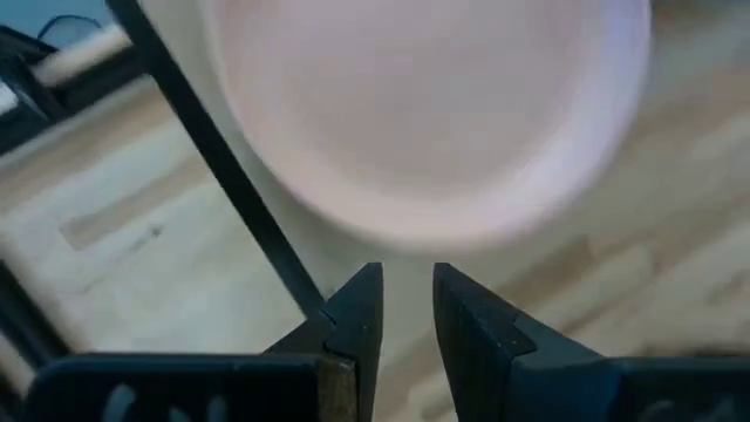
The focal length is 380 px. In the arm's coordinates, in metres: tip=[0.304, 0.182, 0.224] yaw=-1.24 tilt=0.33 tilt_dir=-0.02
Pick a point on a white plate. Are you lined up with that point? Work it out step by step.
White plate: at (434, 111)
Spot straight below the gripper: (379, 244)
Gap right in the image ≈ 0.028 m
Gap up in the image ≈ 0.067 m
Image right, in the arm's axes = (cos(yaw), sin(yaw)) = (cos(-1.24), sin(-1.24)) = (0.325, -0.946)
Image up, in the arm's axes = (-sin(yaw), cos(yaw)) = (0.946, 0.325)
Move = gap right × image right + gap up × image up = 0.028 × (0.325, -0.946) + 0.067 × (0.946, 0.325) = (0.072, -0.005) m
New position = tip + move = (0.304, 0.182) + (0.072, -0.005) = (0.376, 0.177) m
Length of the move = √(0.072² + (-0.005)²) = 0.072 m
Lined up (within 0.02 m)? 0.072 ≥ 0.02, so no
